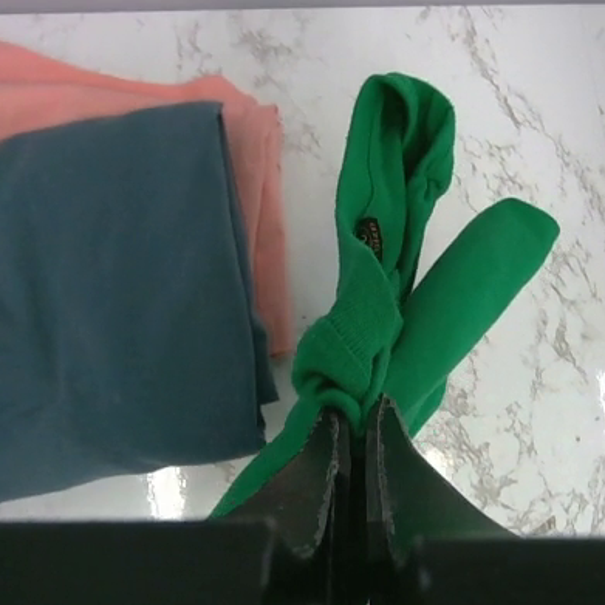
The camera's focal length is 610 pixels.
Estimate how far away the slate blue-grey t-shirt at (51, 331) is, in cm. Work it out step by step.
True span ≈ 20.5 cm
Endpoints: (23, 135), (73, 484)
Span in the image = sqrt((73 - 23)^2 + (484 - 135)^2) = 353 px
Distance = focal length * true span / span in the image = 610 * 20.5 / 353 = 35.4 cm
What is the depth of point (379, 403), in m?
0.138
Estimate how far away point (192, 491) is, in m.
0.395
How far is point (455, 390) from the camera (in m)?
0.439
